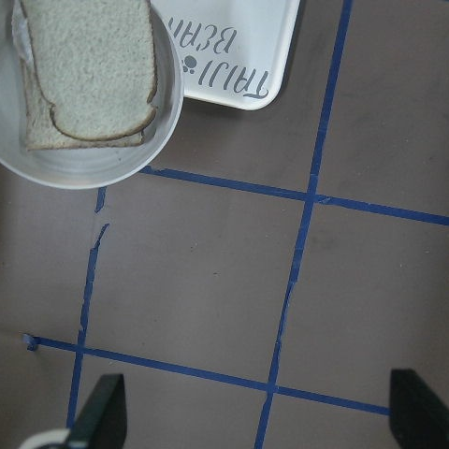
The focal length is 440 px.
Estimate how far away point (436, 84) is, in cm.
48.1
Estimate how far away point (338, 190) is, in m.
0.50
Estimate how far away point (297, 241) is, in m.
0.51
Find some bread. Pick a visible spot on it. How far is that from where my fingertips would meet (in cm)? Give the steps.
Where the fingertips would meet: at (254, 381), depth ≈ 16.0 cm
Bread: at (93, 46), depth ≈ 35.7 cm
Forward = object depth − fingertip depth = 35.7 − 16.0 = 19.7 cm
Right of the fingertips ≈ -11.8 cm
Down from the fingertips ≈ -20.4 cm
Total distance = √(forward² + right² + down²) = √(19.7² + (-11.8)² + (-20.4)²) = 30.7 cm
